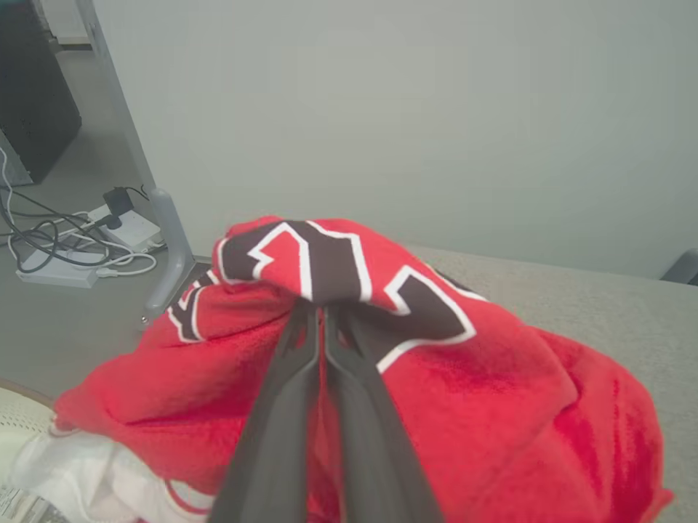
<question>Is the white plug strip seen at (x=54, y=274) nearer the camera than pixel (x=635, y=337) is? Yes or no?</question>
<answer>No.</answer>
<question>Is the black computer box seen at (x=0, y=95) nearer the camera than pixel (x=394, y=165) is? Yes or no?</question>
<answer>No.</answer>
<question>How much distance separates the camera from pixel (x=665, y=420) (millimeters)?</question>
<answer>Approx. 228 mm.</answer>
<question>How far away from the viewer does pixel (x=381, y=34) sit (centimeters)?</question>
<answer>Approx. 44.9 cm.</answer>
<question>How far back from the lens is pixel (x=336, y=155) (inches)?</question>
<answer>Approx. 22.1 in.</answer>
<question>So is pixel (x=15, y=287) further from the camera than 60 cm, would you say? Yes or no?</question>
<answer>Yes.</answer>
